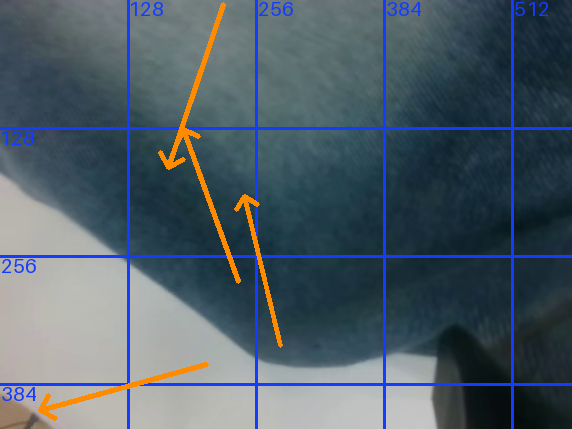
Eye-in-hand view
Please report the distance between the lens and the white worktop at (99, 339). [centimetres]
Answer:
19.5 centimeters.
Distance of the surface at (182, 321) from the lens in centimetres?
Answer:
18.1 centimeters.
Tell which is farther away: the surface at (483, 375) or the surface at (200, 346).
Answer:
The surface at (200, 346).
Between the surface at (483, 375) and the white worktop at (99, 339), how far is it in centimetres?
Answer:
14.0 centimeters.
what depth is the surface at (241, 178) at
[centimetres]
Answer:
16.1 centimeters.
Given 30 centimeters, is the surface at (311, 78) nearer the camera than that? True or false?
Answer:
True.
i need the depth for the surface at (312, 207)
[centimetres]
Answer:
15.7 centimeters.
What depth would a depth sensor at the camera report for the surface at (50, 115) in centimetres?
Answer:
16.3 centimeters.
